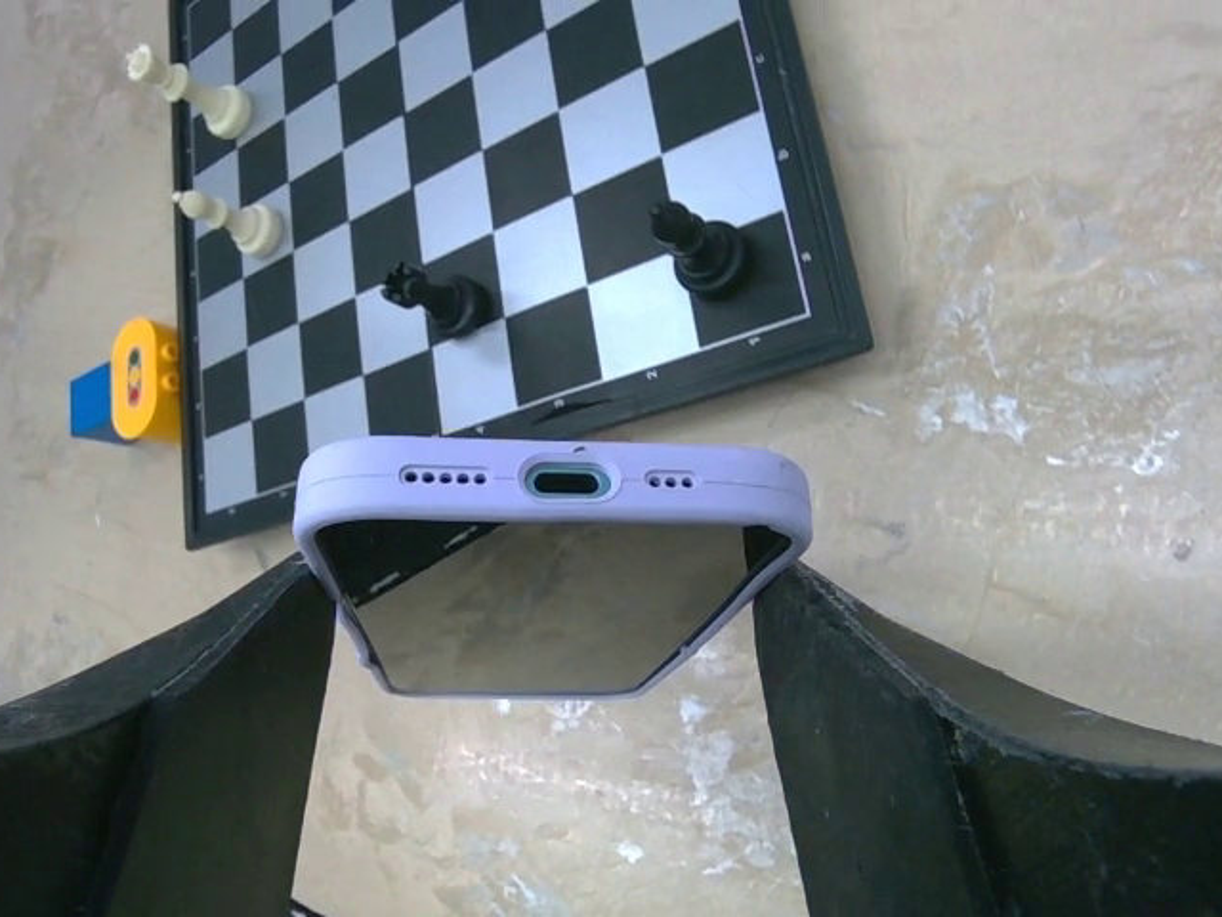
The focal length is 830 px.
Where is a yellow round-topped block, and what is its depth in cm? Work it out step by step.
Location: (147, 342)
Endpoints: (146, 319), (146, 438)
Apparent span = 438 − 319 = 119 px
Actual span ≈ 6.1 cm
Depth = focal length × actual span / apparent span = 830 × 6.1 / 119 = 42.5 cm
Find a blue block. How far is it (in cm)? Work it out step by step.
Location: (90, 386)
Endpoints: (84, 374), (100, 439)
Apparent span = √((100 − 84)² + (439 − 374)²) = 67 px
Actual span ≈ 3.6 cm
Depth = focal length × actual span / apparent span = 830 × 3.6 / 67 = 44.6 cm
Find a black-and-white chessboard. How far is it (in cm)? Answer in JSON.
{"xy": [468, 144], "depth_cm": 32.7}
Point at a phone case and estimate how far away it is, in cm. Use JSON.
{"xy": [445, 478], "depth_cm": 10.7}
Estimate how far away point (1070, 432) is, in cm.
22.6
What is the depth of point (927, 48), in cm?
25.9
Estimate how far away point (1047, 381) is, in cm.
23.0
